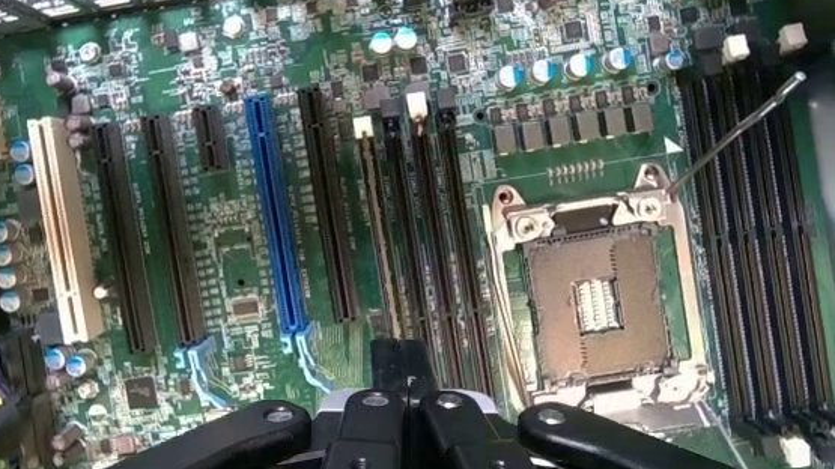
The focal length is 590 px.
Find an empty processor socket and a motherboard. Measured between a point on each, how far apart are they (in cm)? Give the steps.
Empty processor socket: pixel (596, 305), depth ≈ 22.7 cm
Motherboard: pixel (248, 259), depth ≈ 23.4 cm
Offset across the image ≈ 13.6 cm
Depth offset = 23.4 - 22.7 = 0.7 cm
Straight-line distance = √(offset across the image² + depth offset²) = √(13.6² + 0.7²) = 13.6 cm
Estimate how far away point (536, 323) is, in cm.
22.7
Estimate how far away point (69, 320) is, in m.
0.22
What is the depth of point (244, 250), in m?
0.23
